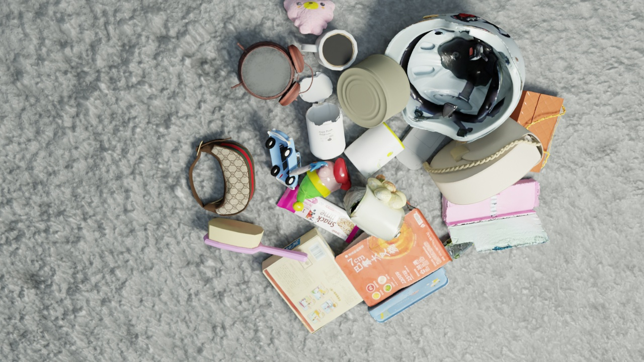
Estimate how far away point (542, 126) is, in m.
1.008
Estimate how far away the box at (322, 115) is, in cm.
96.9
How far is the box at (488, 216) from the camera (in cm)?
108.4
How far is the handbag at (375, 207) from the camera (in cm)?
98.2
